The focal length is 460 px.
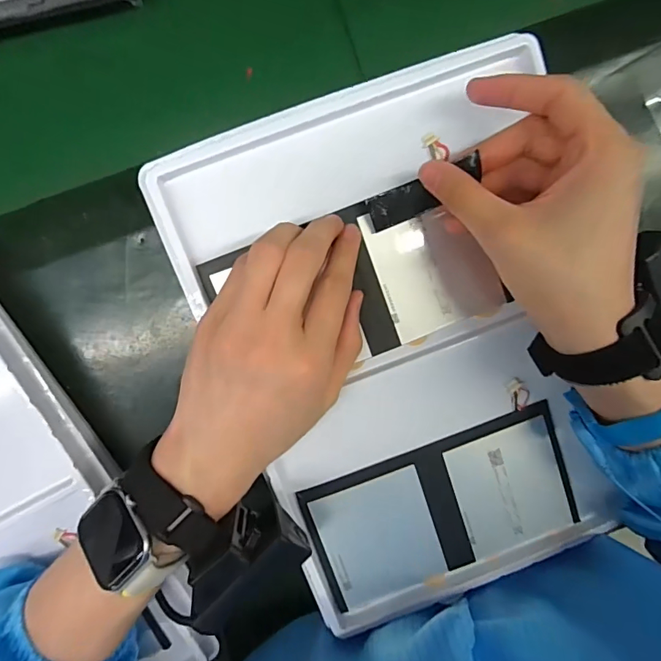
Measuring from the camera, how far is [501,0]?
0.321 meters

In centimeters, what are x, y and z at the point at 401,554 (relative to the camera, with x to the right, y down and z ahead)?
(4.9, 15.4, 31.2)

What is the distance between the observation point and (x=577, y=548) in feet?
1.001

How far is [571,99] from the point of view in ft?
0.722

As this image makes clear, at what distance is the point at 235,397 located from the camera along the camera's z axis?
0.228m

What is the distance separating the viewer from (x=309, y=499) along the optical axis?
0.973ft

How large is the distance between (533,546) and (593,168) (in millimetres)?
245

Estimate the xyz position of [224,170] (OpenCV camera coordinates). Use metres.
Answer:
(-0.063, -0.096, 0.271)

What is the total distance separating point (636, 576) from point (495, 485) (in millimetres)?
86

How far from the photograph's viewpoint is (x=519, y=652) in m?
0.240

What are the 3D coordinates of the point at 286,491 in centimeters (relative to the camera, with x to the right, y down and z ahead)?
(-2.8, 10.3, 29.2)

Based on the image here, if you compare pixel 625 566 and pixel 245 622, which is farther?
pixel 245 622

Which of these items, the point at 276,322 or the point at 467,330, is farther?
the point at 467,330

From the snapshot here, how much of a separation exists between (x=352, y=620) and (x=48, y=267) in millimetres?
315

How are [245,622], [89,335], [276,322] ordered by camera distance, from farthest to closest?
[245,622] → [89,335] → [276,322]

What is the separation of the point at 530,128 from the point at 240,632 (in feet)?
1.337

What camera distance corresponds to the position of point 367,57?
1.040 ft

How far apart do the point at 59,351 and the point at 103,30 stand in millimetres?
214

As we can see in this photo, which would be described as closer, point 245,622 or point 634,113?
point 634,113

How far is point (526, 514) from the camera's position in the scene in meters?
0.309

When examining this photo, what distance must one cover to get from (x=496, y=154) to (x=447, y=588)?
0.912 feet

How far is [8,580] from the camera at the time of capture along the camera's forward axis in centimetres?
29.2

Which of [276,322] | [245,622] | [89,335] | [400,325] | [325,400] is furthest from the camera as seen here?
[245,622]
